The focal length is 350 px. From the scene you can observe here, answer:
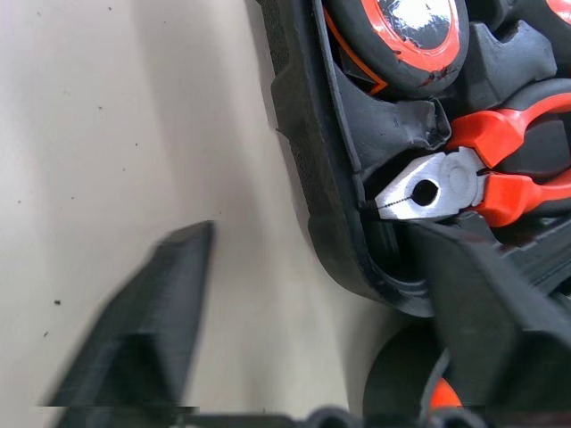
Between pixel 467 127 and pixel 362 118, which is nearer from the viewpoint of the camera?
pixel 362 118

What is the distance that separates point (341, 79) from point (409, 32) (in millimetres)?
29

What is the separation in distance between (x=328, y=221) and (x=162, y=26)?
0.075 meters

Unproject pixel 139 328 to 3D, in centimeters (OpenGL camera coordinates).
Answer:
(-2.5, -2.0, -6.1)

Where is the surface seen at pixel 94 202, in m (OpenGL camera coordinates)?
(-0.049, 0.003, -0.091)

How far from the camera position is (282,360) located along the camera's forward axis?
0.371 ft

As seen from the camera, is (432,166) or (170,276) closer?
(170,276)

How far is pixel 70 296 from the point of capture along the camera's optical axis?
0.086 metres

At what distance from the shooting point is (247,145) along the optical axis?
0.369ft

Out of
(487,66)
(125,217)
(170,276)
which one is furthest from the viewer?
(487,66)

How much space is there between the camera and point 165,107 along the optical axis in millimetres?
101

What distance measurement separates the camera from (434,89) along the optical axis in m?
0.114

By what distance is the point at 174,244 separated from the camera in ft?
0.272

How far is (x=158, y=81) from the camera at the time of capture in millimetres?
101

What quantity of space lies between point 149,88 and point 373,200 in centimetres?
7.2

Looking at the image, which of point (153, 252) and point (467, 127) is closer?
point (153, 252)

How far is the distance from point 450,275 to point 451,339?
15 mm

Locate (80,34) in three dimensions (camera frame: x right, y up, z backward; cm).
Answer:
(-5.4, 4.8, -9.2)

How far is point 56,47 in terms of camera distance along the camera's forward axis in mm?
90

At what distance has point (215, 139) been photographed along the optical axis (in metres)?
0.108

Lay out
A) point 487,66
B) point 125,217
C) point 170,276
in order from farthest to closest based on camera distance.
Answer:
point 487,66 > point 125,217 > point 170,276

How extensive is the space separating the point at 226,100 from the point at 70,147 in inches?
1.81

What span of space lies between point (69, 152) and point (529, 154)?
155 millimetres
